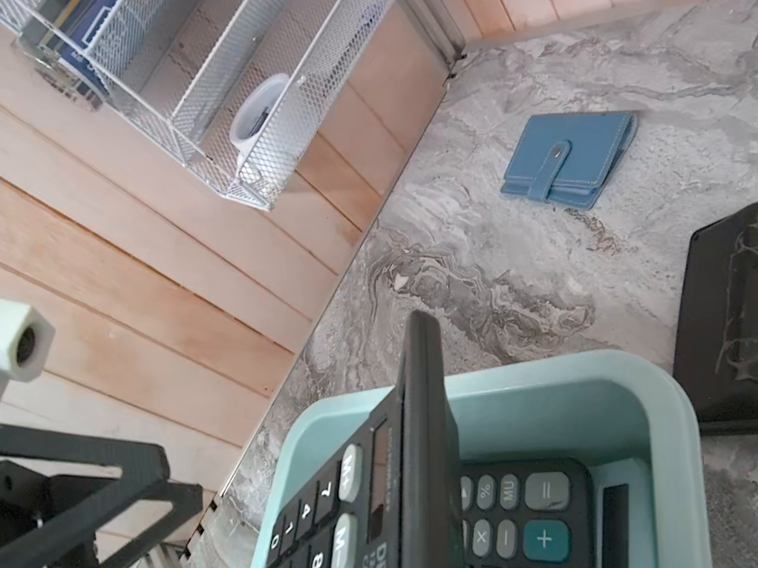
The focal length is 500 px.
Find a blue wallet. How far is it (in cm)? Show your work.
Position in the image: (572, 147)
Opposite edges: (560, 203), (576, 113)
Apparent span = sqrt((576 - 560)^2 + (203 - 113)^2) = 91 px
Physical span ≈ 8.0 cm
Distance = focal length * physical span / apparent span = 500 * 8.0 / 91 = 44.0 cm
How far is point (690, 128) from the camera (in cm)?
39.0
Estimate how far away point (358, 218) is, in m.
0.668
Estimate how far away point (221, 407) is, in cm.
61.8
